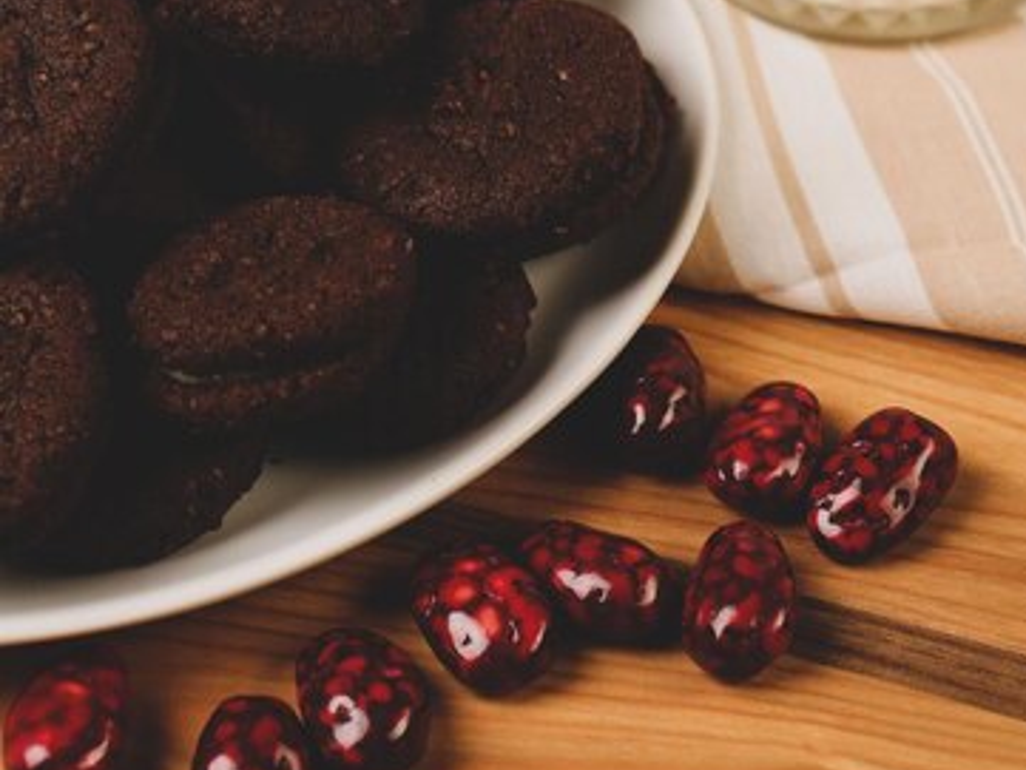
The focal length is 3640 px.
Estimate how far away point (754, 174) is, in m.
0.619
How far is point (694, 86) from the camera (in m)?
0.605
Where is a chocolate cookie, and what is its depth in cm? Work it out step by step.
Position in the image: (507, 126)
Opposite edges: (370, 203), (638, 52)
Size in the image = √((638 − 370)² + (203 − 52)²) = 308 px
Real size ≈ 4.8 cm
Depth = focal length × real size / size in the image = 3640 × 4.8 / 308 = 56.7 cm
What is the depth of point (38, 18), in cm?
56.1
